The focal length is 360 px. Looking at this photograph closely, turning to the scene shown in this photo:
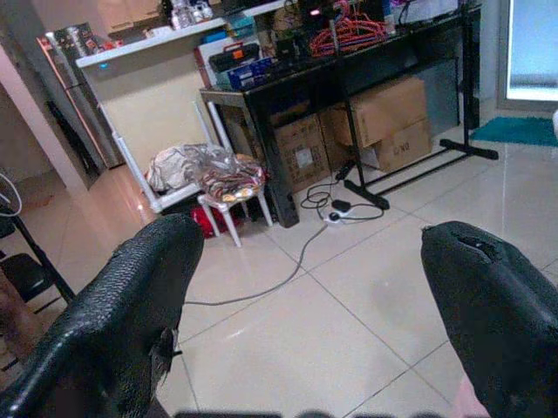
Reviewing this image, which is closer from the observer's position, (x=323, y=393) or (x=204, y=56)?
(x=323, y=393)

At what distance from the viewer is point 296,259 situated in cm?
151.9

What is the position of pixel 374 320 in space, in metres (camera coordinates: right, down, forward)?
(0.290, 0.362, 1.139)

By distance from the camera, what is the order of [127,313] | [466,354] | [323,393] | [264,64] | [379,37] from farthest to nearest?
[264,64] > [379,37] > [323,393] > [466,354] > [127,313]

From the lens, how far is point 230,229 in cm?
165.8

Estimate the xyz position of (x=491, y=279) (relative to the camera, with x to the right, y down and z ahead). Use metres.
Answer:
(0.041, 0.014, 0.070)

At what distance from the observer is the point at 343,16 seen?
1.450m

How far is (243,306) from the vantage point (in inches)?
53.80

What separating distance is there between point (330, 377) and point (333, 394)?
0.170ft

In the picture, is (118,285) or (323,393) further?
(323,393)

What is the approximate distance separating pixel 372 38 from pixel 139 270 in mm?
1614

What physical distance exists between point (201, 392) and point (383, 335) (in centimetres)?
58.6

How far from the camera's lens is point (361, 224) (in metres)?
1.609

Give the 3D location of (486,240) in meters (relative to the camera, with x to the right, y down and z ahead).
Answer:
(0.050, 0.008, 0.087)

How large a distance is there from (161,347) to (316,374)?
1.076 meters

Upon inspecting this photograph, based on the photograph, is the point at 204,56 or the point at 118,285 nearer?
the point at 118,285

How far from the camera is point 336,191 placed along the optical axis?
1.924 metres

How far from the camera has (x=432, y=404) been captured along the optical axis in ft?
2.911

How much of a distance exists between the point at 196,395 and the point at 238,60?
60.03 inches

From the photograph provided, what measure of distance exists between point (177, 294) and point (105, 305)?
0.068 ft

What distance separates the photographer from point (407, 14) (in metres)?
1.796

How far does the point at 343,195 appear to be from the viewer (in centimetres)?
187.0

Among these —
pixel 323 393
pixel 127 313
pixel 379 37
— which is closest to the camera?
pixel 127 313
